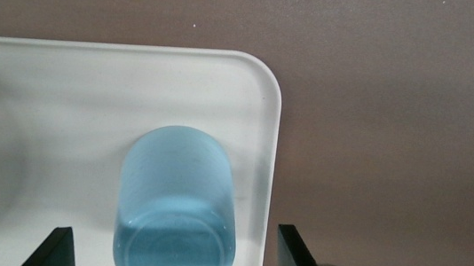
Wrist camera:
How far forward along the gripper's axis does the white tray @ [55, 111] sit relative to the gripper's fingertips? approximately 59 millimetres
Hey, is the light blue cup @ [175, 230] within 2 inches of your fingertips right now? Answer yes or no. yes
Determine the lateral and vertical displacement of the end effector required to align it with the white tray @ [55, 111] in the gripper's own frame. left 81 millimetres, then up 52 millimetres
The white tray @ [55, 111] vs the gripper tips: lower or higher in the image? higher
